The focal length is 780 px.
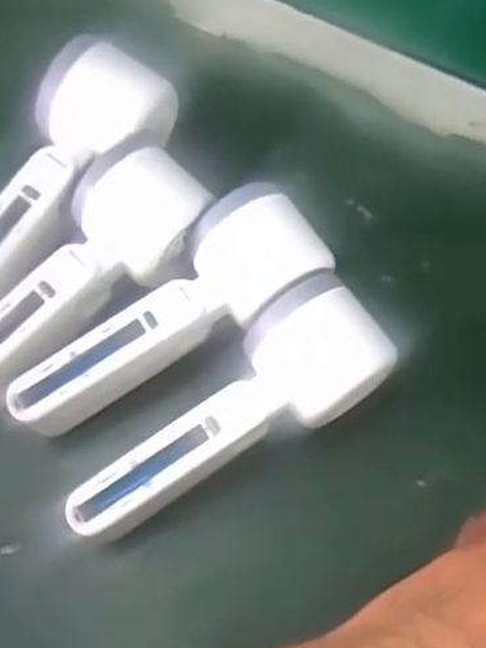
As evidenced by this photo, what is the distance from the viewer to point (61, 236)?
40.7 centimetres

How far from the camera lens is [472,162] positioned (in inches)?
16.66

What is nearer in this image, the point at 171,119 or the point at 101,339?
the point at 101,339

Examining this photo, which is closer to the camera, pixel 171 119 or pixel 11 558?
pixel 11 558

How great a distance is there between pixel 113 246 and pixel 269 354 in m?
0.092

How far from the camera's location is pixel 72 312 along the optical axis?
38.6cm

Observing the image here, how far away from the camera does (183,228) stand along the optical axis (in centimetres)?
38.3

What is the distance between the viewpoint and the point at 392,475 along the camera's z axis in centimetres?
38.0

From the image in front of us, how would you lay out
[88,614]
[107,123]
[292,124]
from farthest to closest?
[292,124]
[107,123]
[88,614]

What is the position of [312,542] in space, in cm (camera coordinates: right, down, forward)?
(3.3, 10.4, 36.7)

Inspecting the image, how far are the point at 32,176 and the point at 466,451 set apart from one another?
0.829 feet

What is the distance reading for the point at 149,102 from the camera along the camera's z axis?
0.402 m

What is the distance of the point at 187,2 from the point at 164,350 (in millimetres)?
227

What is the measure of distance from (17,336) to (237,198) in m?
0.125

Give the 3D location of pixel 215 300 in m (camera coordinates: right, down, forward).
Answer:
(-0.013, -0.011, 0.383)

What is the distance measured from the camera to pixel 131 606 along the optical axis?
14.14 inches

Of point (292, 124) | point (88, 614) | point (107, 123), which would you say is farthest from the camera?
point (292, 124)

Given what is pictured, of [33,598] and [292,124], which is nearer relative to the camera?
[33,598]

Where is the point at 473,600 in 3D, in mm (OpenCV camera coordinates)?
(86, 103, 281)

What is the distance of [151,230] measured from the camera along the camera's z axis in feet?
1.249

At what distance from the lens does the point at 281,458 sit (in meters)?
0.378

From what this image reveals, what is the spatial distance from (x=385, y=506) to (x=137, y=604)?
0.127 meters

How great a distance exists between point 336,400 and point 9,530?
6.65 inches
